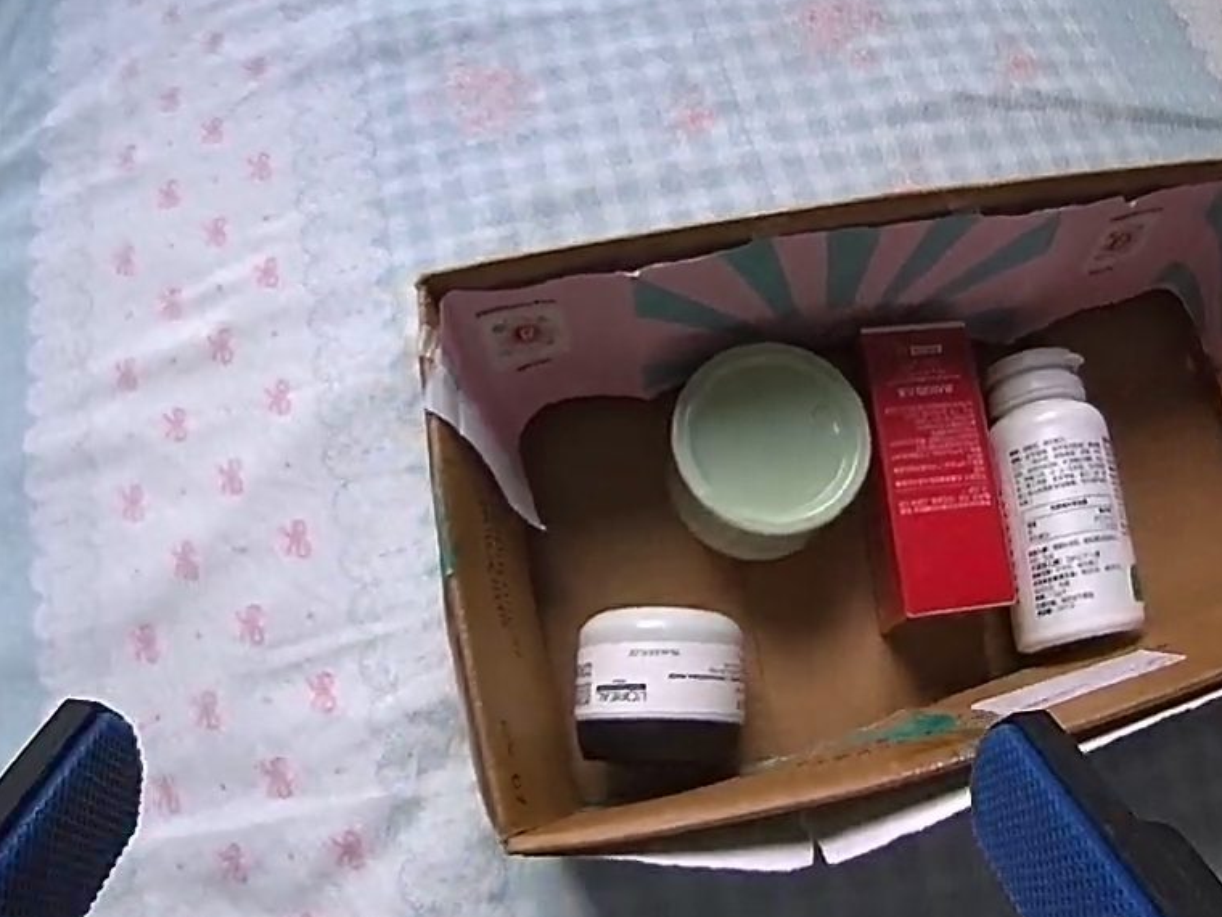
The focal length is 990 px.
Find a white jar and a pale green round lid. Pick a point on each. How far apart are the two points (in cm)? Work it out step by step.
White jar: pixel (1045, 439), depth ≈ 31.5 cm
Pale green round lid: pixel (769, 439), depth ≈ 32.5 cm
Gap in the image plane ≈ 9.9 cm
Depth gap = 32.5 − 31.5 = 1.0 cm
Total distance = √(gap in the image plane² + depth gap²) = √(9.9² + 1.0²) = 10.0 cm
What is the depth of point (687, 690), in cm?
28.8
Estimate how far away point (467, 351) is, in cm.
31.5
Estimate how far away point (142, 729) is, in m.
0.352
